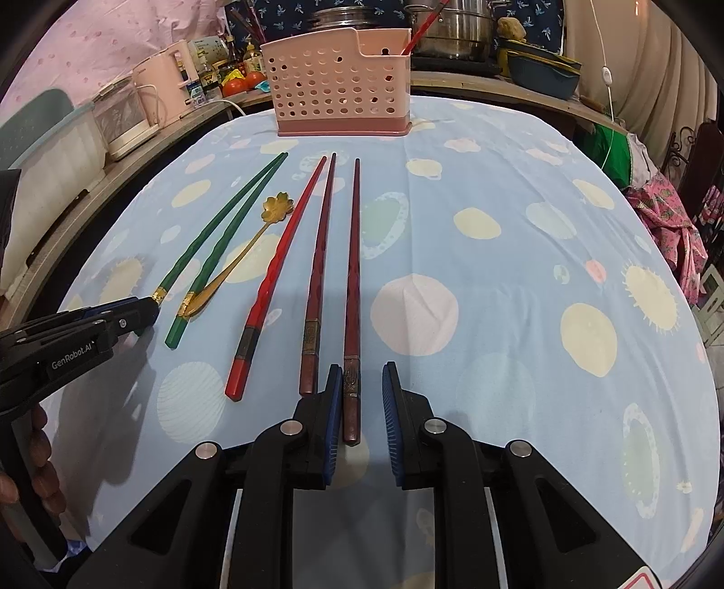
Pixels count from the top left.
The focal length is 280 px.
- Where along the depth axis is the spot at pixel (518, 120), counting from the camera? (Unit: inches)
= 13.8
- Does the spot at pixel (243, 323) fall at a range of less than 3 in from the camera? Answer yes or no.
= no
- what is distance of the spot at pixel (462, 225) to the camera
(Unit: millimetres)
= 180
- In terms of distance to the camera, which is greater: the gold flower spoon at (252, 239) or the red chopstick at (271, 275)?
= gold flower spoon
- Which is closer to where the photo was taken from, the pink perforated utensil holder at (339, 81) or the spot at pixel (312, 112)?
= pink perforated utensil holder at (339, 81)
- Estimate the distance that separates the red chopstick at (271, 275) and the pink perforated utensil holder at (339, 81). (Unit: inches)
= 10.4
